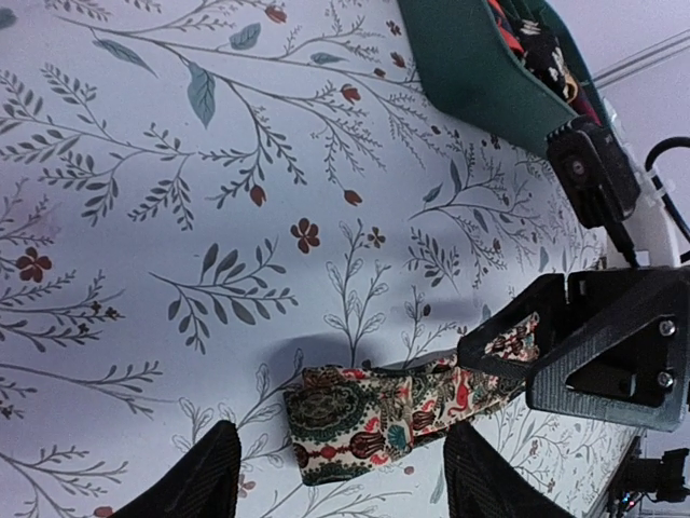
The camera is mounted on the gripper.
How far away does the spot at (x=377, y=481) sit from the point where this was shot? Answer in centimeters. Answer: approx. 17.6 centimeters
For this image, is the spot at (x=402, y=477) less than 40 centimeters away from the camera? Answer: yes
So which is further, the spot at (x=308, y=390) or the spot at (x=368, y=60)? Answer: the spot at (x=368, y=60)
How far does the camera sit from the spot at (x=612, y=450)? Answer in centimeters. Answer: approx. 40.4 centimeters
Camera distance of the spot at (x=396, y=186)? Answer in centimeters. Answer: approx. 22.8 centimeters
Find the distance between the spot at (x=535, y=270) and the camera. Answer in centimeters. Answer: approx. 31.5 centimeters
